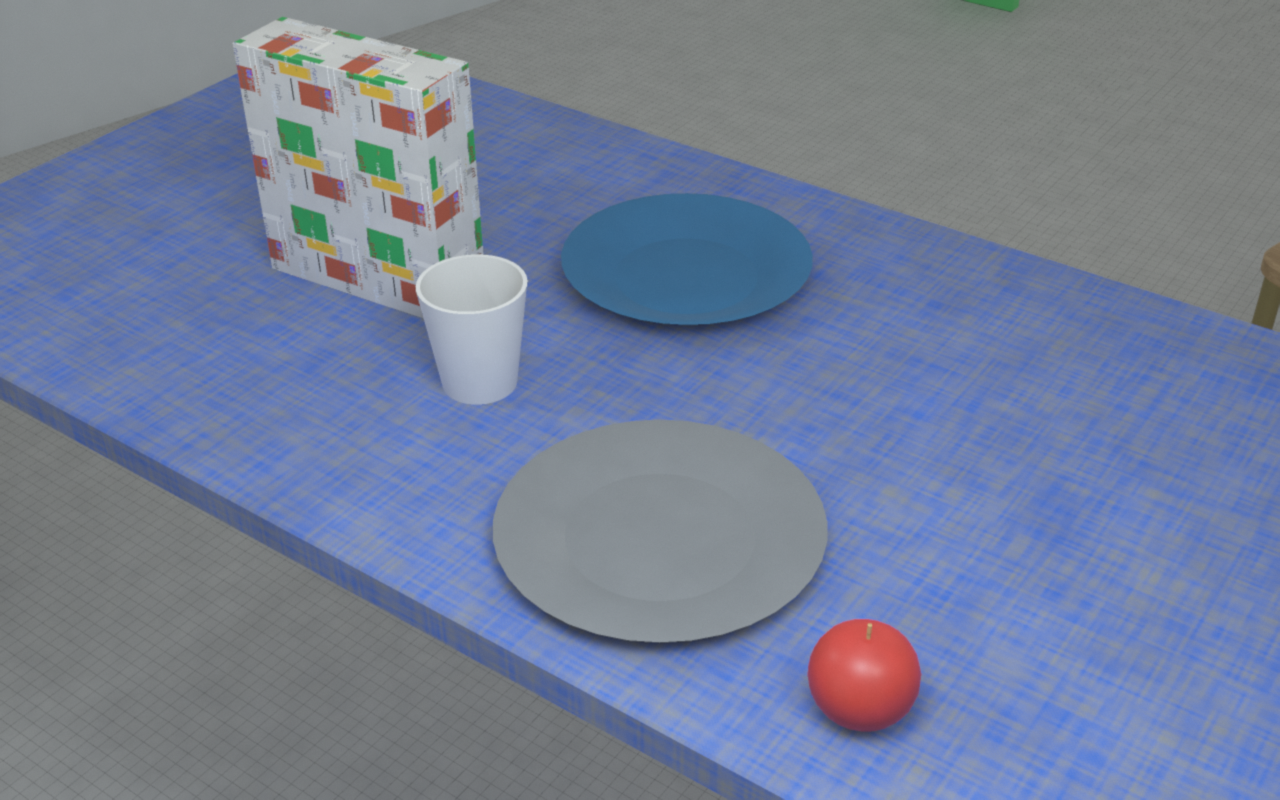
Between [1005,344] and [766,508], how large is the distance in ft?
0.936

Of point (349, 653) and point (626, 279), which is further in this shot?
point (349, 653)

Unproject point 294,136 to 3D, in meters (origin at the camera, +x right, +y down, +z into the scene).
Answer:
(-0.268, -0.204, 1.180)

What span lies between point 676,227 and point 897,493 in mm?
376

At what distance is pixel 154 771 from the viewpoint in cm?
190.4

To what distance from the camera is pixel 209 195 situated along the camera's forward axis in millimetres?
1383

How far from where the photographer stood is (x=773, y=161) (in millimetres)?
3191

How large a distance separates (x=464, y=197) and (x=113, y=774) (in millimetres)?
1088

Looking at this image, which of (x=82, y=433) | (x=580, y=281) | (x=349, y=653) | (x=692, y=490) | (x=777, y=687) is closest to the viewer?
(x=777, y=687)

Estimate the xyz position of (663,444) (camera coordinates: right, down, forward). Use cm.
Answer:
(1.6, 3.1, 106.8)

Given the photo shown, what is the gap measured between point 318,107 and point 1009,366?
56.0cm

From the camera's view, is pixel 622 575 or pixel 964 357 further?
pixel 964 357

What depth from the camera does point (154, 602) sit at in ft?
7.040

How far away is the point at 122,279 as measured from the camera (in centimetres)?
126.9

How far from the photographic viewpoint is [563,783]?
1885 mm

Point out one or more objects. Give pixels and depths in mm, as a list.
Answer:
- box (359, 158): 1157 mm
- plate (686, 258): 1282 mm

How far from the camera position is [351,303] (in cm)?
123.7

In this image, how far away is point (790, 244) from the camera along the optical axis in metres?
1.271
